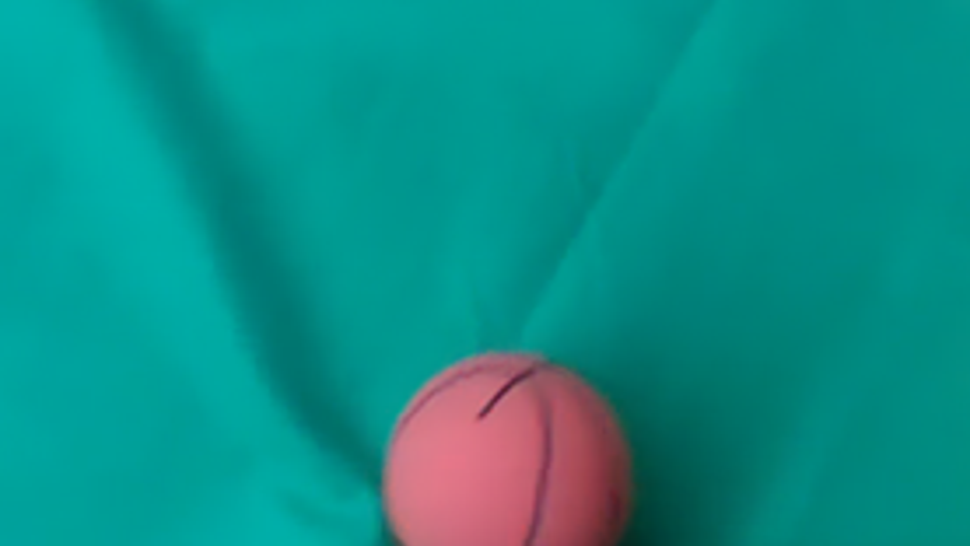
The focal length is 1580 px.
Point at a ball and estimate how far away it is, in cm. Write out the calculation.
Location: (509, 488)
Opposite edges: (386, 479), (628, 479)
Size in the image = 628 - 386 = 242 px
Physical size ≈ 5.7 cm
Depth = focal length · physical size / size in the image = 1580 · 5.7 / 242 = 37.2 cm
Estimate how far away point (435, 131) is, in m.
0.418
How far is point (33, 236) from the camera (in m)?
0.419
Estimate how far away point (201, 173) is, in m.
0.419
